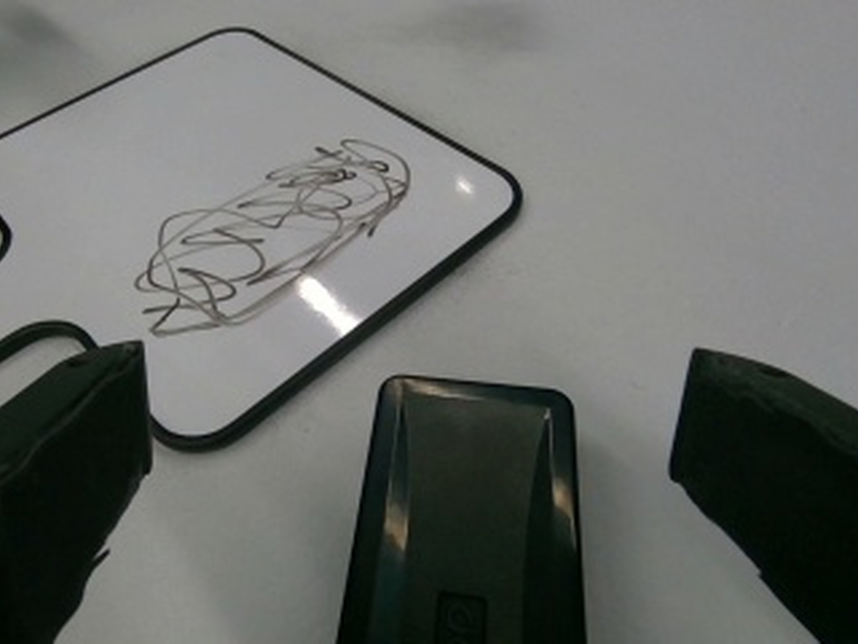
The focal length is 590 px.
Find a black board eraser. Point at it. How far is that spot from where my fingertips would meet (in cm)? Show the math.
Where the fingertips would meet: at (396, 355), depth: about 11.2 cm
Black board eraser: at (462, 570), depth: about 12.3 cm
Ahead = object depth - fingertip depth = 12.3 - 11.2 = 1.1 cm
Right of the fingertips: about 1.5 cm
Down from the fingertips: about 4.6 cm
Straight-line distance = sqrt(ahead^2 + right^2 + down^2) = sqrt(1.1^2 + 1.5^2 + 4.6^2) = 5.0 cm
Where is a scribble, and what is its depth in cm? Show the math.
Pixel: (242, 248)
Edges: (149, 294), (408, 177)
Span in the image = sqrt((408 - 149)^2 + (294 - 177)^2) = 284 px
Real span: about 10.8 cm
Depth = focal length * real span / span in the image = 590 * 10.8 / 284 = 22.4 cm
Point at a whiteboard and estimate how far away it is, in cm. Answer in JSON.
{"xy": [231, 207], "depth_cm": 22.9}
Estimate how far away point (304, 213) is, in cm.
22.4
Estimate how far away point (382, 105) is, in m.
0.261
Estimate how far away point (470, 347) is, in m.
0.187
